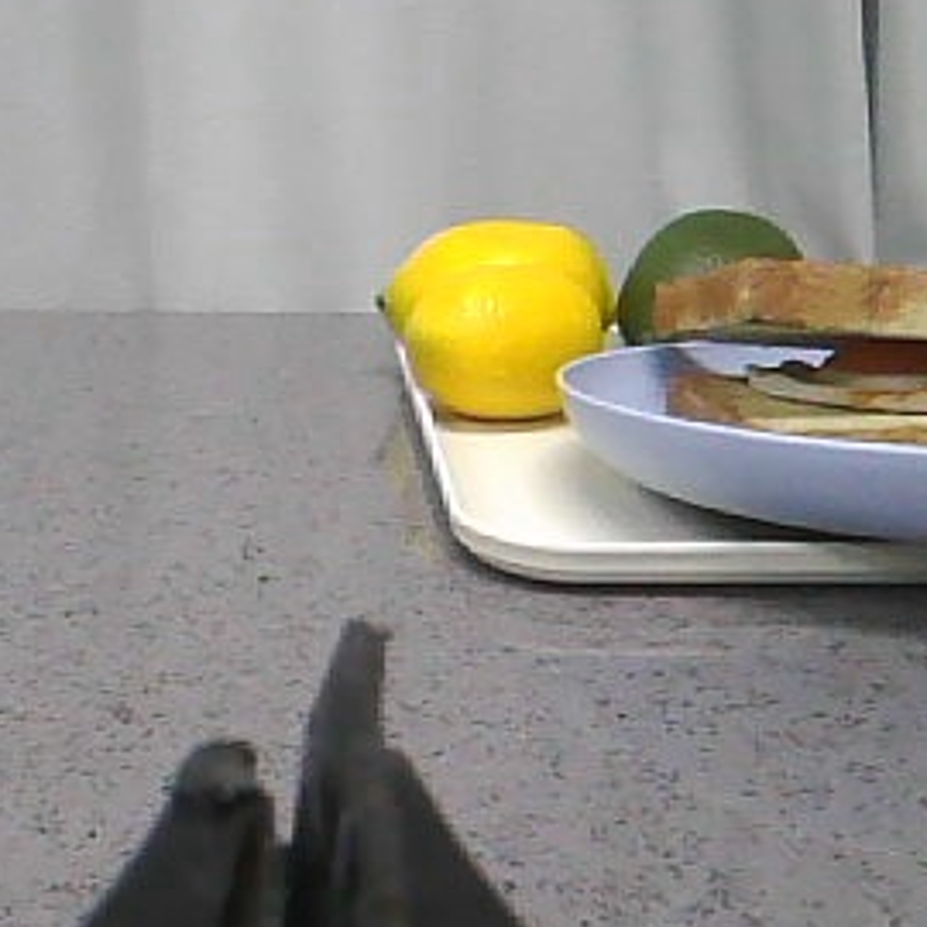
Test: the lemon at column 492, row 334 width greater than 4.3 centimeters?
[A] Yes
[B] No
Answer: A
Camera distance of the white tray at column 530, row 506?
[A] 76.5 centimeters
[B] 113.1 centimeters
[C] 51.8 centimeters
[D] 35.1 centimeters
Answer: C
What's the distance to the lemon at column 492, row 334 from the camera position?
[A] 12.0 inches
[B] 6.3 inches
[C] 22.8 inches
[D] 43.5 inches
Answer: C
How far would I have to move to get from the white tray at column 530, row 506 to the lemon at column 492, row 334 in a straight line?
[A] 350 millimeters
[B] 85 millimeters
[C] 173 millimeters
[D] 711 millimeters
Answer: B
